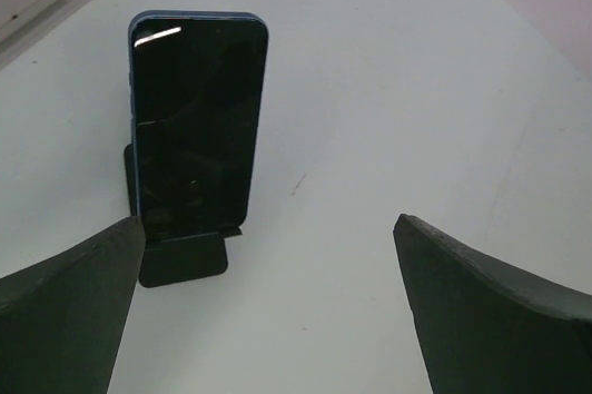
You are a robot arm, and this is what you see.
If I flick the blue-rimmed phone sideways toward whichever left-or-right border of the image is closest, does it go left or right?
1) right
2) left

2

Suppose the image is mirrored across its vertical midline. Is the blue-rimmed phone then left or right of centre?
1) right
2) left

1

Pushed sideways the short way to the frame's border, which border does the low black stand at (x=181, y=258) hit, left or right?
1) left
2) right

1

